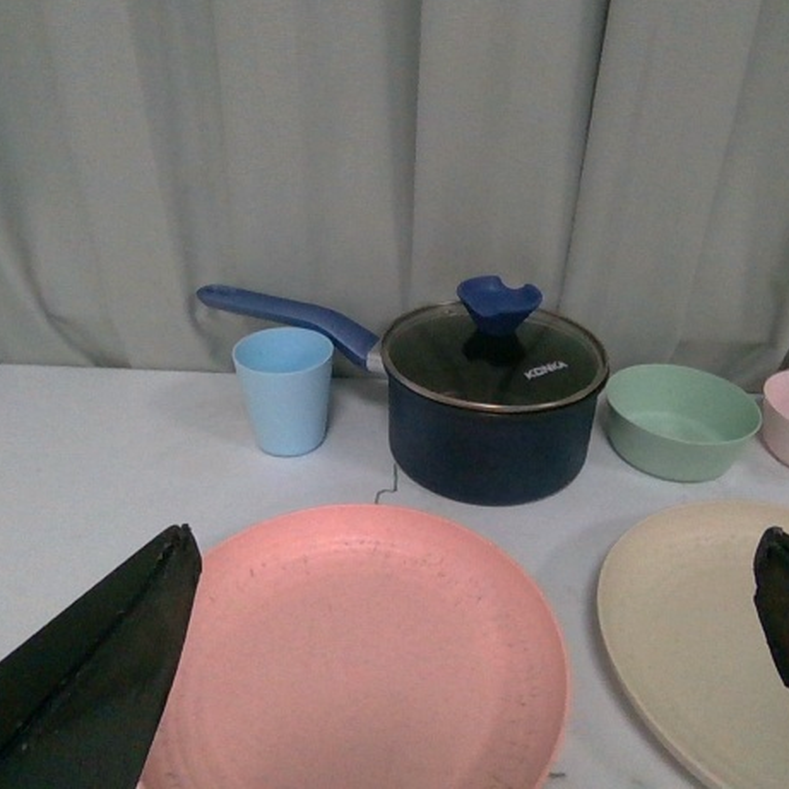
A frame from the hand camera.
forward gap from the fingertips along the approach axis to the cream plate at <699, 582> (cm): 23.8
Wrist-cam up/down from the gripper axis toward the cream plate at <699, 582>: down
horizontal and vertical end effector correction for the pink plate at <372, 647> (cm): left by 2.5, down by 25.6
Euclidean distance to the saucepan at <497, 353> from fingertips (cm): 41.4
required lateral move for the cream plate at <699, 582>: right
